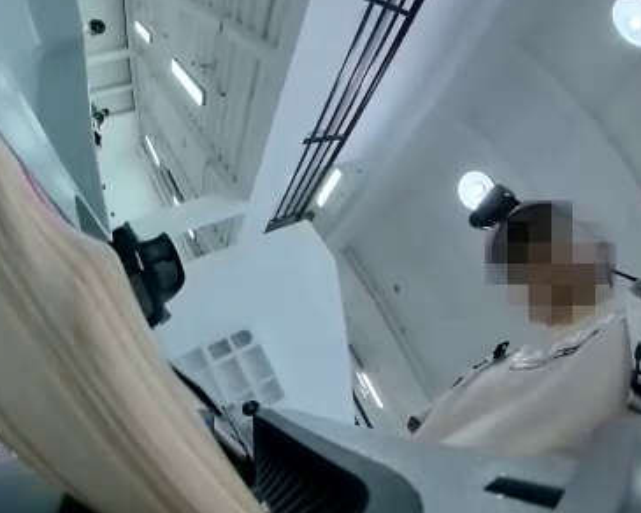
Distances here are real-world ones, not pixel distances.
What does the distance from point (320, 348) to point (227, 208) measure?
2144 millimetres

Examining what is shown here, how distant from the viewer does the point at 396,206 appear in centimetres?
517.3

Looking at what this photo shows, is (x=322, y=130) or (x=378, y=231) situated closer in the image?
(x=322, y=130)

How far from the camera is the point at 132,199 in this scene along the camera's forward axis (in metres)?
4.92

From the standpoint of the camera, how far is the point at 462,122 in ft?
11.48

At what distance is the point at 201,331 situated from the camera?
2.72m

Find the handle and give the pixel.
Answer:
[65, 383]

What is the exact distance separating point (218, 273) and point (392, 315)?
14.143 feet

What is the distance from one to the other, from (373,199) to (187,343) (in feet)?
13.42

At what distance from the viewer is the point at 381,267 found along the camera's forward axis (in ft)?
19.65

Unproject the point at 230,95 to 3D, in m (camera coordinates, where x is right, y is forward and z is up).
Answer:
(-0.940, 2.777, 1.918)

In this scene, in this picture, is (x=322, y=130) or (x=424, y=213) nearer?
(x=322, y=130)

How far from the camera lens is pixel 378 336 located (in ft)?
21.16

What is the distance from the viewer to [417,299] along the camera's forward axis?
18.212 feet

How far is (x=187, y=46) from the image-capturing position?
9.545 feet

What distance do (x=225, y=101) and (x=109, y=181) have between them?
4.10 metres

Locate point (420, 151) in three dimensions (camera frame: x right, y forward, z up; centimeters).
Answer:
(161.3, 420.1, 163.1)

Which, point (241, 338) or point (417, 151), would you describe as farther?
point (417, 151)
